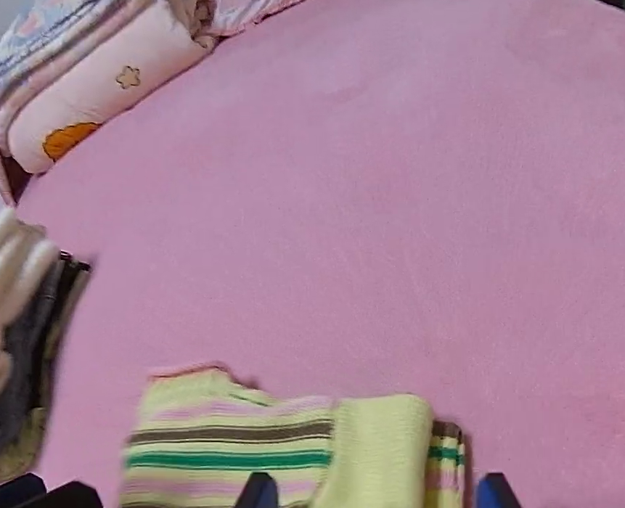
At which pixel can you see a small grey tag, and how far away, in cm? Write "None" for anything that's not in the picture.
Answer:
None
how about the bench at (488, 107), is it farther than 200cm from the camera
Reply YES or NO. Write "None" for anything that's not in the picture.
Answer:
None
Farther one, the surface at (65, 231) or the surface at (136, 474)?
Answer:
The surface at (65, 231)
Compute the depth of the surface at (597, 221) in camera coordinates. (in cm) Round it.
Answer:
23cm
